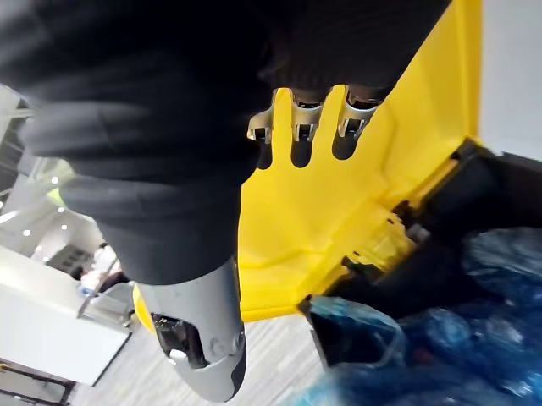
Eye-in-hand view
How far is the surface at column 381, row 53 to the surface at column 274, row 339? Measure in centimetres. approximately 108.8 cm
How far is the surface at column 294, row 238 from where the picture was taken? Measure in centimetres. approximately 37.4 cm
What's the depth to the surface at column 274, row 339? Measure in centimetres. approximately 100.5 cm
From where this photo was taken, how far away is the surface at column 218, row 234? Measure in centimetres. approximately 6.0 cm
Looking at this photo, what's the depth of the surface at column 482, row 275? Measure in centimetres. approximately 40.0 cm
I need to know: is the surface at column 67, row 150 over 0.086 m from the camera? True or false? false
